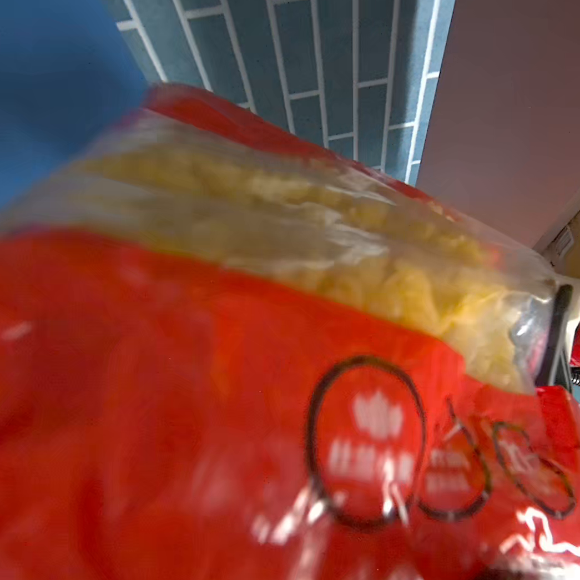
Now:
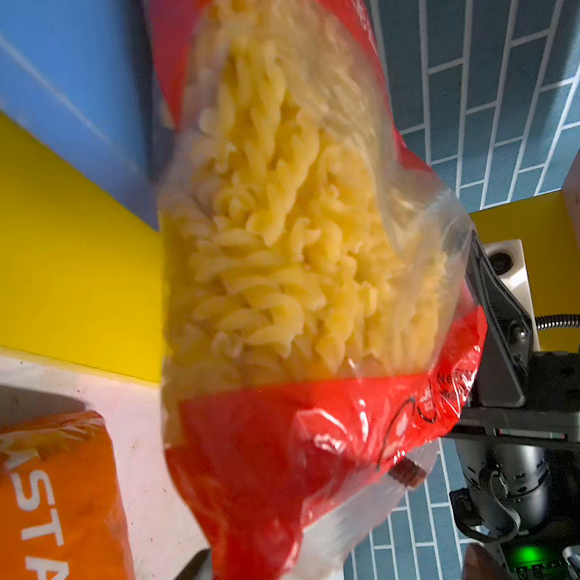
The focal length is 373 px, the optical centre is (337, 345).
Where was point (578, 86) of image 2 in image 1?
[418, 129]
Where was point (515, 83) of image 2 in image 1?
[368, 119]
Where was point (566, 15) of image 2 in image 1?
[400, 70]
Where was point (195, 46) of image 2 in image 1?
moved
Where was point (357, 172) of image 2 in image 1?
moved
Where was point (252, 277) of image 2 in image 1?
moved
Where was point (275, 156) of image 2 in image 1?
moved
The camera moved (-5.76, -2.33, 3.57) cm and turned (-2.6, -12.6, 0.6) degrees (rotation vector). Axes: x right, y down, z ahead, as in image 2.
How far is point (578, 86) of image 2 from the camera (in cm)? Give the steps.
Match in image 1: (418, 129)
Lens distortion: small, but non-square pixels can throw off triangulation
Estimated depth ≈ 42.0 cm
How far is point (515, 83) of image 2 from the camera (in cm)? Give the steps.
Match in image 1: (368, 119)
Lens distortion: small, but non-square pixels can throw off triangulation
Estimated depth ≈ 40.8 cm
